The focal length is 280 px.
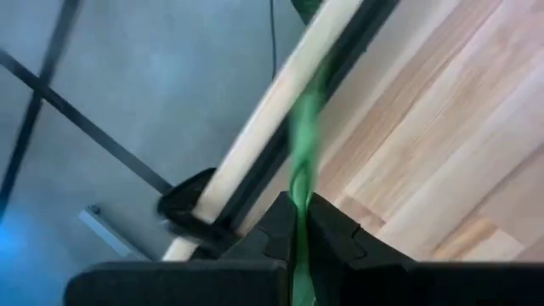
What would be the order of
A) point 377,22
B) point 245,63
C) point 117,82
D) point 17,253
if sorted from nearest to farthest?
1. point 377,22
2. point 245,63
3. point 117,82
4. point 17,253

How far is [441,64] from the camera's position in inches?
7.20

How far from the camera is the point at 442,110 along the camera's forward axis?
189 mm

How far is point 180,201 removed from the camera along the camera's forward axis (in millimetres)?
247

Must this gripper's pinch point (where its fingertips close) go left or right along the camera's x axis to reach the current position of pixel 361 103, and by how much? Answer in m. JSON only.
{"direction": "right", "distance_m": 0.053}

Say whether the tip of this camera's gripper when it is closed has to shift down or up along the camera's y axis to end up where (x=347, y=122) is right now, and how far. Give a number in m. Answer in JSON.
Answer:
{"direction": "up", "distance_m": 0.043}

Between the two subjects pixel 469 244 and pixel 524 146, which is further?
pixel 469 244

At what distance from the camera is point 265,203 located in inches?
9.29

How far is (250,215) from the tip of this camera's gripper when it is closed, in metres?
0.140

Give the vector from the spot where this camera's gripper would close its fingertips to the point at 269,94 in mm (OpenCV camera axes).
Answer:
(-14, -65, 99)

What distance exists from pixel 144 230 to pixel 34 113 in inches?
31.09

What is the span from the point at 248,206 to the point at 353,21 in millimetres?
163

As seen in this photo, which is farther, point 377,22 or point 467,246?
point 467,246

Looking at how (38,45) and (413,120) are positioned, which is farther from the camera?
(38,45)

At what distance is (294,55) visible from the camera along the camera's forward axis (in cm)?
19.7

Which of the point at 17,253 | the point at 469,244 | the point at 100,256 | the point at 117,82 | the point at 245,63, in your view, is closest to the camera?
the point at 469,244

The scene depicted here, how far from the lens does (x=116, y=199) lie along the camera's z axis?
134.3 centimetres

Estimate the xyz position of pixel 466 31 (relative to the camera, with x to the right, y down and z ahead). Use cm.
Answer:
(12.4, -8.0, 17.5)

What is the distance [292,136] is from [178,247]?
138 millimetres

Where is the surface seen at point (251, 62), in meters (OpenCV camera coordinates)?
(-0.088, -0.352, 1.045)

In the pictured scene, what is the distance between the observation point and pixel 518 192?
191 mm

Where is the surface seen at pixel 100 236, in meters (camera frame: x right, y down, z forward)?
(-0.900, 0.423, 1.416)

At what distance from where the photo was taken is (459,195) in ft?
0.655

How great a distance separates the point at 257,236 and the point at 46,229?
1952 mm

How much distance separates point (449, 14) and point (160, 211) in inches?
10.07

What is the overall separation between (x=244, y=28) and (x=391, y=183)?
0.973 m

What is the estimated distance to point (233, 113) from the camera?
1108mm
